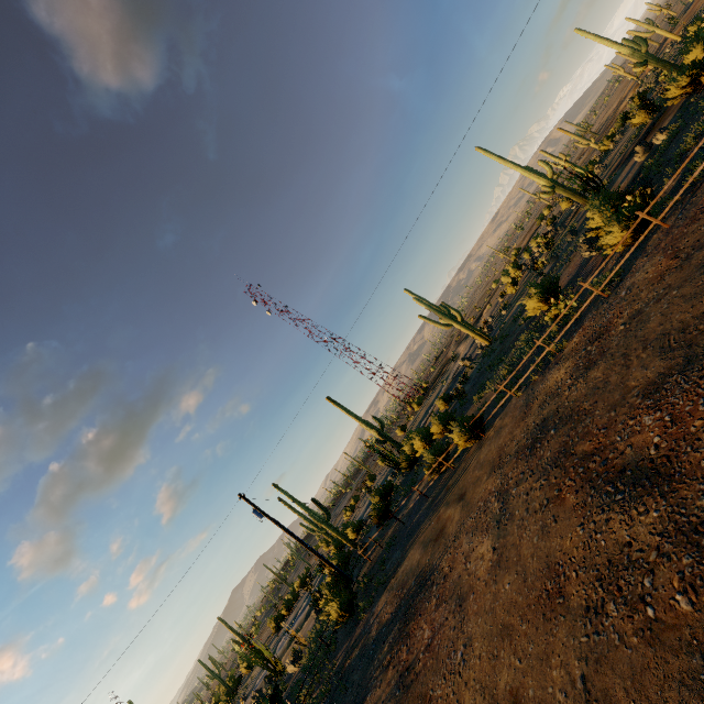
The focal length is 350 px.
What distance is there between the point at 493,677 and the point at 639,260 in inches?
491

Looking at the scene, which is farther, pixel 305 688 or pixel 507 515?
pixel 305 688

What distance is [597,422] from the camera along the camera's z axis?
7723mm

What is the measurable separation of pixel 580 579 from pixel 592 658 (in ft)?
3.79

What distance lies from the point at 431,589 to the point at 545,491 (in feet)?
18.1

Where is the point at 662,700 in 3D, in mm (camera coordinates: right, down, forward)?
(3176, 3558, 3598)

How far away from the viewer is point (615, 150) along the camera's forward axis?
132ft

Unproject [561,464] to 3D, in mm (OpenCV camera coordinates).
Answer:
(4776, 2570, 8023)

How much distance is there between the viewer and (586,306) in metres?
13.9

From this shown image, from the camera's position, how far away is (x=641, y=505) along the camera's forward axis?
523 cm

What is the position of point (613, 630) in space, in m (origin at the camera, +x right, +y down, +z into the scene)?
(3.36, 3.58, 4.52)

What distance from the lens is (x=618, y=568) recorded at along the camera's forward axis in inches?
197

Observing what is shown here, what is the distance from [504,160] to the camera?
94.0 feet

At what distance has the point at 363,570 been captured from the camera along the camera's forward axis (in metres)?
22.1

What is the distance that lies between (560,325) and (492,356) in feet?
39.8

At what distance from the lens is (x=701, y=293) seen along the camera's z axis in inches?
280

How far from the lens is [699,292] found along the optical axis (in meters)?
7.21

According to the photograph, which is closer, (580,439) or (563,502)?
(563,502)

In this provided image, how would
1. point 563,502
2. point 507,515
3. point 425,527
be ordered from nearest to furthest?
1. point 563,502
2. point 507,515
3. point 425,527

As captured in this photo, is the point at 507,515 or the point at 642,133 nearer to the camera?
the point at 507,515

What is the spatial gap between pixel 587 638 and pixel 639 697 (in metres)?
0.99

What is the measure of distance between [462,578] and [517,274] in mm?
48324

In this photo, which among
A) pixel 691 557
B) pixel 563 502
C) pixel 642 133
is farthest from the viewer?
pixel 642 133
